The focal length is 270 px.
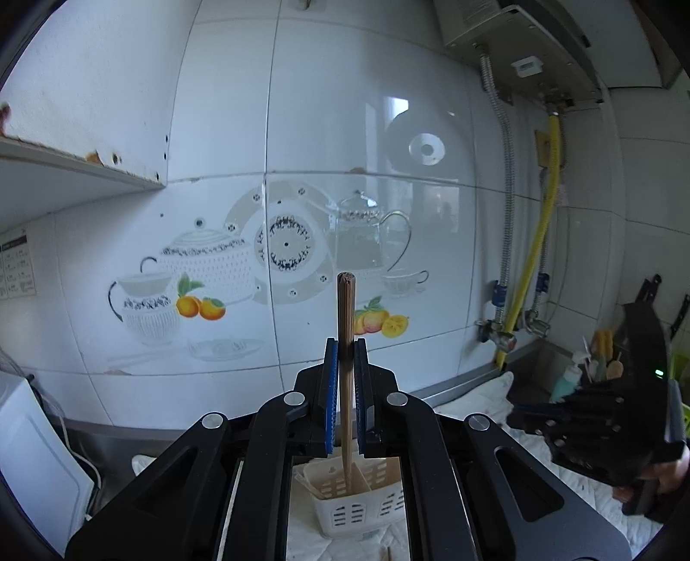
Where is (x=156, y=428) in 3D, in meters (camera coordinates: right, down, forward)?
(-0.311, 0.244, 0.296)

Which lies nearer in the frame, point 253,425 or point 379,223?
point 253,425

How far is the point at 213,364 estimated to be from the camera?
31.2 centimetres

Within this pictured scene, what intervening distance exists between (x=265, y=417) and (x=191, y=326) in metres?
0.286

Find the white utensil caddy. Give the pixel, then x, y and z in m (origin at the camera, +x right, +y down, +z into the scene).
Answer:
[349,505], at (0.002, 0.256, 0.219)

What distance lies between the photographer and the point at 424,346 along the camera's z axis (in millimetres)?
424

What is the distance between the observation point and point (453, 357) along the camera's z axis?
45.8 centimetres

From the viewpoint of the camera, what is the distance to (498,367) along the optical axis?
487mm

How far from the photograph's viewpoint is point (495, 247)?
434 millimetres

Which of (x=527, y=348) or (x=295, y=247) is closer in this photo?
(x=295, y=247)

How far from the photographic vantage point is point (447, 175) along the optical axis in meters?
0.368

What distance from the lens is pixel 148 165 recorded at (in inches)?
7.42

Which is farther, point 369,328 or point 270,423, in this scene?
point 369,328

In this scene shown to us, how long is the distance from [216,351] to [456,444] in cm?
32.4

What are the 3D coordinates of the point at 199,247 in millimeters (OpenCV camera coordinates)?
(-174, -36, 278)

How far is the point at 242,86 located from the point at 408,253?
1.053ft

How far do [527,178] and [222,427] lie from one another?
0.613m

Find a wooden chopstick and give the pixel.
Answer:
(345,328)

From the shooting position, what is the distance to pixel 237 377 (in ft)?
1.077
